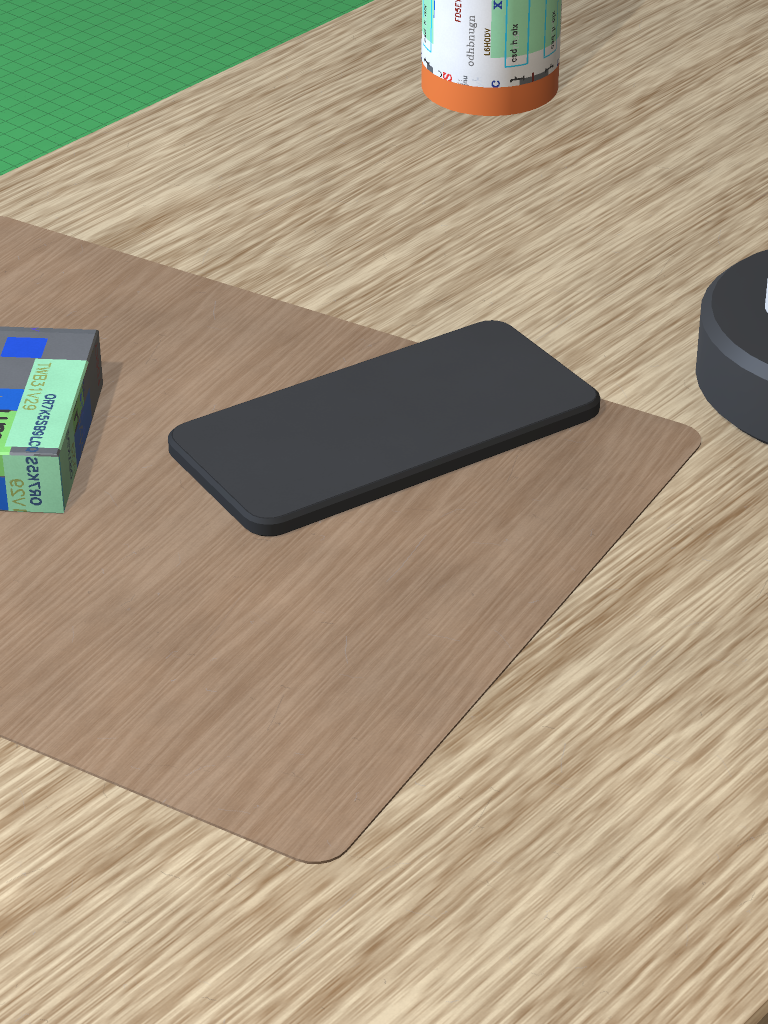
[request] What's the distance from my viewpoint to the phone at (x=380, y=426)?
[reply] 93.6 centimeters
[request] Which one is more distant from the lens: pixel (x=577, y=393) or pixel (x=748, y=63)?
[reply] Pixel (x=748, y=63)
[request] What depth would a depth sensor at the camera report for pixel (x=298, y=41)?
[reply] 124.3 centimeters
